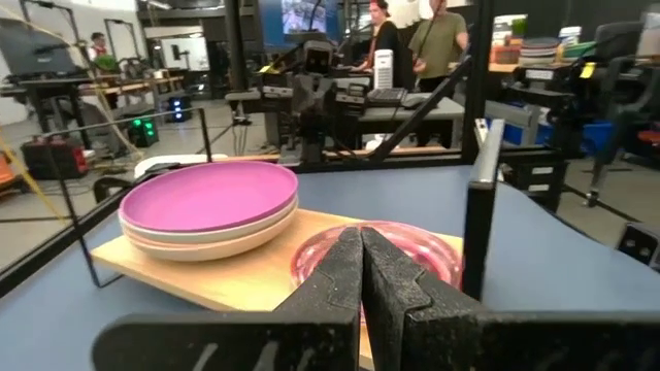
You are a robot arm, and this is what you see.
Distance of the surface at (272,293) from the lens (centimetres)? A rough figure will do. 30 centimetres.
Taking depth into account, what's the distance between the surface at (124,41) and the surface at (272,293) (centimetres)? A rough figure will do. 513 centimetres.
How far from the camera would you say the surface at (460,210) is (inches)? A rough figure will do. 21 inches.
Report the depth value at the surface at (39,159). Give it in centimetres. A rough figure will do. 331 centimetres.
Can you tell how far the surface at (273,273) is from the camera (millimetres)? 327 millimetres.
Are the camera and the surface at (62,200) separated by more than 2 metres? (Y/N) Y.
